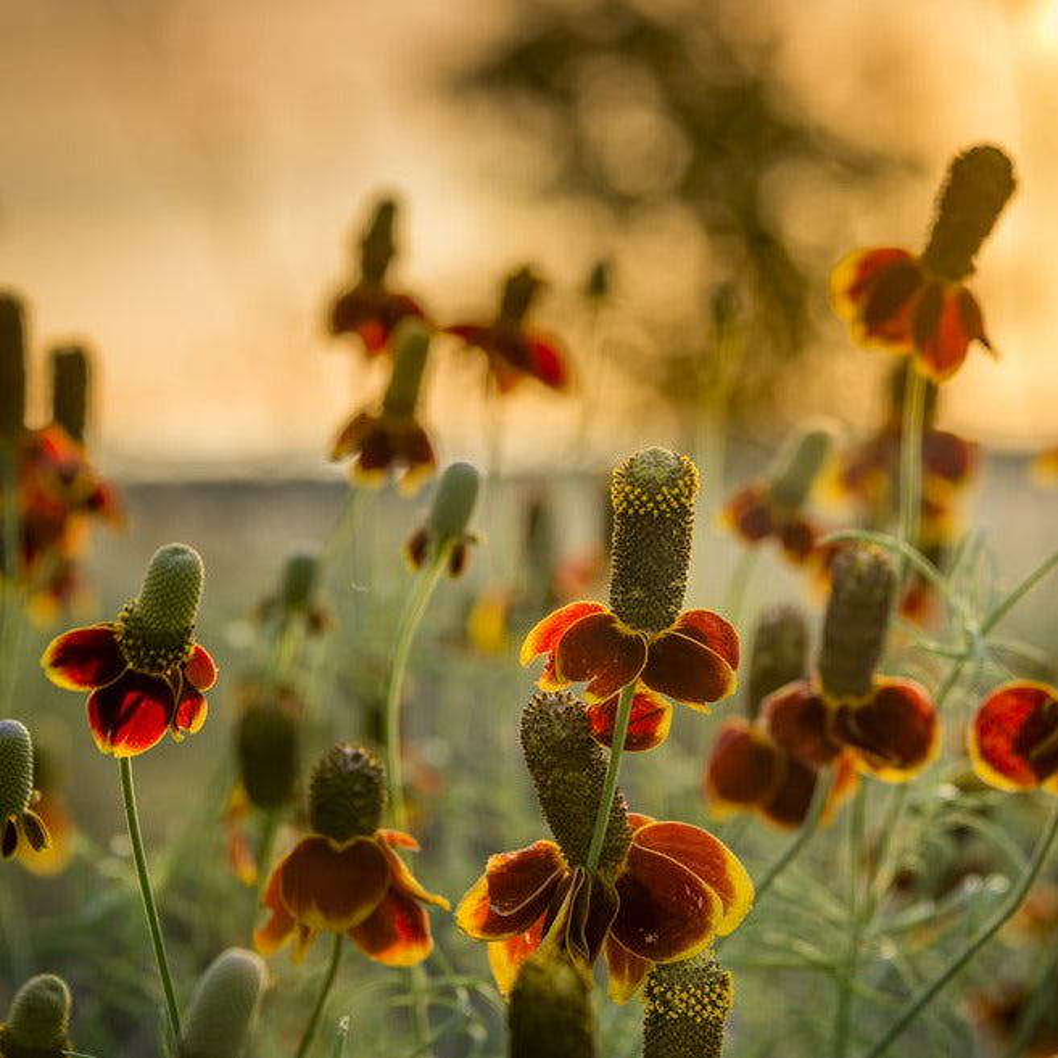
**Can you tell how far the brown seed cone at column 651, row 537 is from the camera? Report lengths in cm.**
I'd say 39.1 centimetres.

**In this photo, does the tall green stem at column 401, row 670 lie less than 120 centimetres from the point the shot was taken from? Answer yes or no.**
Yes

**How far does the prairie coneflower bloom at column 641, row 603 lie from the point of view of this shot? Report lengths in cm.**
I'd estimate 39.9 centimetres.

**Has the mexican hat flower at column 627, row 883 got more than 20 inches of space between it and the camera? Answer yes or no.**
No

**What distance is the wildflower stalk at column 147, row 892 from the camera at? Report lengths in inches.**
I'd estimate 15.4 inches.

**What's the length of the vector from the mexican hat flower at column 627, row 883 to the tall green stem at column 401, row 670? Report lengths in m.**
The distance is about 0.118 metres.

